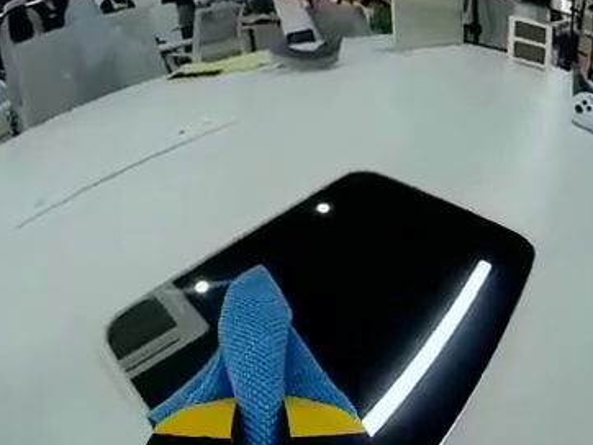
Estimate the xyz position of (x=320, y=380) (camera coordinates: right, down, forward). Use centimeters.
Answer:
(1.0, 6.0, 12.3)

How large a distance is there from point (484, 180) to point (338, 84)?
378mm

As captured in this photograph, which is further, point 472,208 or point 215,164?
point 215,164

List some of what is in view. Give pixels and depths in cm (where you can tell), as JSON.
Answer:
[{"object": "mirror", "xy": [397, 274]}, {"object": "white table", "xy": [2, 339], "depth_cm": 15.3}, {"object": "blue cloth", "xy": [256, 370], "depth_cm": 10.8}]

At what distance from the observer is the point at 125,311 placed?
0.549ft

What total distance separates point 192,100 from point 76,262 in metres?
0.432

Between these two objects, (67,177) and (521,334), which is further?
(67,177)

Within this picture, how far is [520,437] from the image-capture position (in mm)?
103

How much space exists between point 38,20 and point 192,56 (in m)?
1.178

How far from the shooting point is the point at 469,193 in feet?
0.843

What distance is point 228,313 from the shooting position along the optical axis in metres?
0.132

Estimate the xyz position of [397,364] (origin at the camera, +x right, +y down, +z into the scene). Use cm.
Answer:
(4.5, 6.0, 13.7)

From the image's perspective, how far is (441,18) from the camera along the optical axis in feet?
3.771

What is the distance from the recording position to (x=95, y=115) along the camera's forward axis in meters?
0.620

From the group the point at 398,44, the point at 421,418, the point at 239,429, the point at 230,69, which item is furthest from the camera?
the point at 398,44

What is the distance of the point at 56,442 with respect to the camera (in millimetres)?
106

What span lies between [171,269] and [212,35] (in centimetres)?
266.4

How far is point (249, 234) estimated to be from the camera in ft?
0.717
